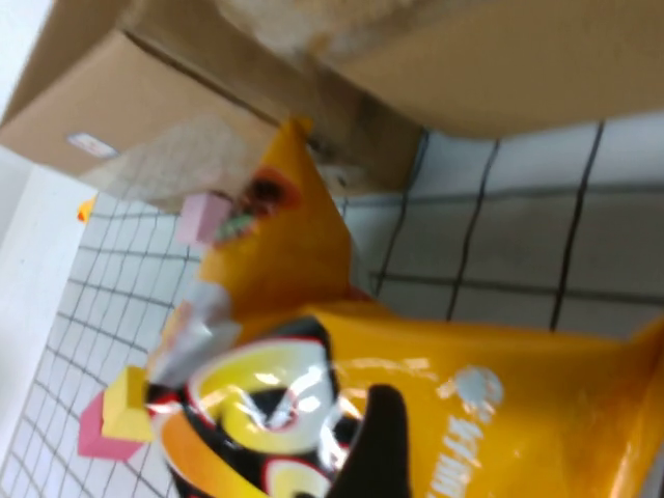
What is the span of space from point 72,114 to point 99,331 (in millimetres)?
285

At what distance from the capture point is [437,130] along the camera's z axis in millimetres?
282

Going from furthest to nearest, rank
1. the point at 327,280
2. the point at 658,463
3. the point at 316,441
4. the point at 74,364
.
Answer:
1. the point at 74,364
2. the point at 327,280
3. the point at 658,463
4. the point at 316,441

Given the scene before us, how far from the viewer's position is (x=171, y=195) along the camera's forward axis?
1.475 feet

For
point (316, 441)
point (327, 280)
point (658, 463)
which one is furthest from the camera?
point (327, 280)

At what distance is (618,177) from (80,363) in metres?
0.485

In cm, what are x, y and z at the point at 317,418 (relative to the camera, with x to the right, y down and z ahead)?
(-0.3, 4.0, 16.1)

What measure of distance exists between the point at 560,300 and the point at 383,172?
0.110 metres

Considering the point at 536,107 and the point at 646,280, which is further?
the point at 536,107

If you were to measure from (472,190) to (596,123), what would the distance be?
5.7 centimetres

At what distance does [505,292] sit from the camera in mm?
247

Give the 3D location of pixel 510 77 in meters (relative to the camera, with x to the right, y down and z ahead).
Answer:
(0.061, -0.063, 0.216)

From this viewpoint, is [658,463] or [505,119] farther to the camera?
[505,119]

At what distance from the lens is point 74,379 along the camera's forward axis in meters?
0.564

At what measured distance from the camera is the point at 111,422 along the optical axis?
1.314 feet

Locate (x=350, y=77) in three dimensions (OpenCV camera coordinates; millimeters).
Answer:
(7, -71, 241)

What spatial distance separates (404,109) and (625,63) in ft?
0.305

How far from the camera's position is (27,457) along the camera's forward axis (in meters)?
0.594

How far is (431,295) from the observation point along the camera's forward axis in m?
0.275

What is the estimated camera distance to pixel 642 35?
0.176 meters

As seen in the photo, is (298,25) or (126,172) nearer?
(298,25)

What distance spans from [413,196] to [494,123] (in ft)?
0.192

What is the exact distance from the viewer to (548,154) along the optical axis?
0.831ft
